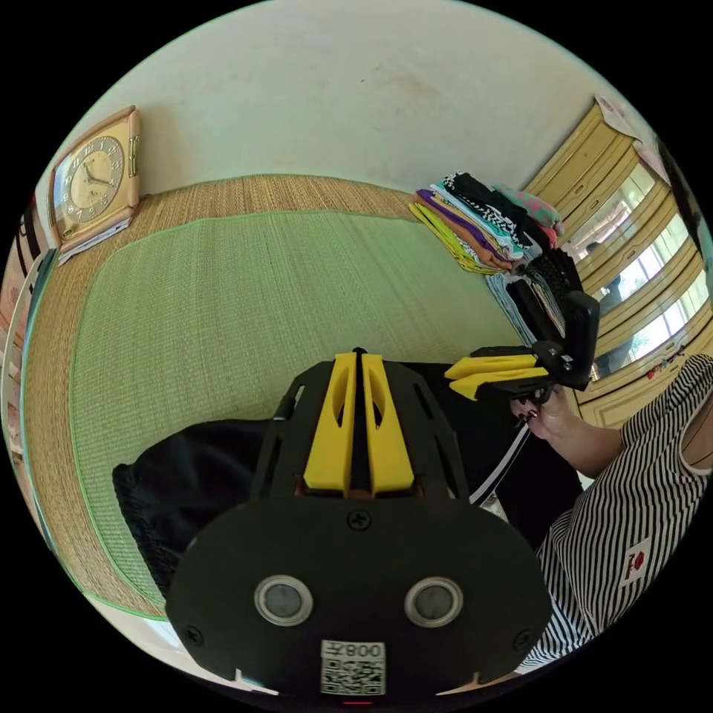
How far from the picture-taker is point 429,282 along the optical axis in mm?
574

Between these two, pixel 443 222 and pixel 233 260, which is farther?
pixel 443 222

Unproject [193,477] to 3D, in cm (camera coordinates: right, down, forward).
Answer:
(-21.7, 14.8, 19.6)

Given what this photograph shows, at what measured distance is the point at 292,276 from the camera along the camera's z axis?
421 mm

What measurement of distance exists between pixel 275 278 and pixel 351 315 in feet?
0.60

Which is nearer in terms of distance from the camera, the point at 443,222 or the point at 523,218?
the point at 523,218

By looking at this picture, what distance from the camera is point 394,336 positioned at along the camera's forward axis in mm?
447

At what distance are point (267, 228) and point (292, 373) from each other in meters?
0.41

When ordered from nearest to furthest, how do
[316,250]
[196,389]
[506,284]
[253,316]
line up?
[196,389] → [253,316] → [316,250] → [506,284]

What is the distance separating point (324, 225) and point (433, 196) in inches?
21.17

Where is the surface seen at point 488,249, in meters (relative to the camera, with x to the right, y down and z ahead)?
(0.479, -0.421, 0.619)

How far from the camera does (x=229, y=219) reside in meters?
0.42

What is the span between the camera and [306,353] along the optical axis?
0.37 metres

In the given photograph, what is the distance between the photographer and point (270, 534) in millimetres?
42

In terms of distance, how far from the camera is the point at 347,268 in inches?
18.98

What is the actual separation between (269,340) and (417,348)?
1.013 ft

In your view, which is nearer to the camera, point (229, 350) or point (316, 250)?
point (229, 350)

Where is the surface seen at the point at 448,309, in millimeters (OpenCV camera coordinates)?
(258, -156, 555)

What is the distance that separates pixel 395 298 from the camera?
1.625ft

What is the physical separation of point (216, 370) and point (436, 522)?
0.37 metres

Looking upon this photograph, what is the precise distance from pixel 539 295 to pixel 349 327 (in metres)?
1.15

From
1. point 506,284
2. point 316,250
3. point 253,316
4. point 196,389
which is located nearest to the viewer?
point 196,389

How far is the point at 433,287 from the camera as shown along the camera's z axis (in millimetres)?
573
